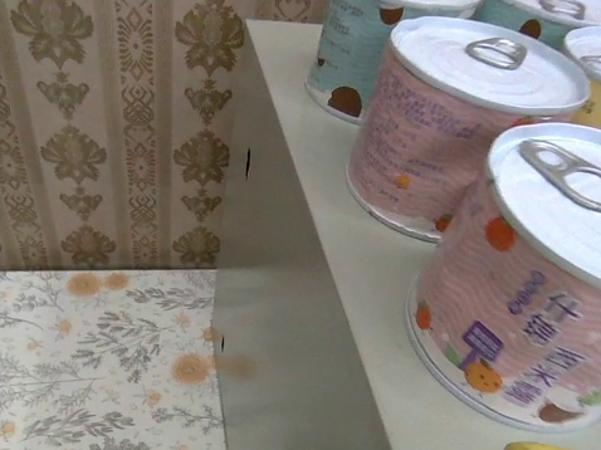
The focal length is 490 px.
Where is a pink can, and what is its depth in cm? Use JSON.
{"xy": [541, 293], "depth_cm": 12.1}
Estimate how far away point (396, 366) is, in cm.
16.2
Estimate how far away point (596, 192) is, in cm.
13.4
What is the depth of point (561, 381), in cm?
13.4
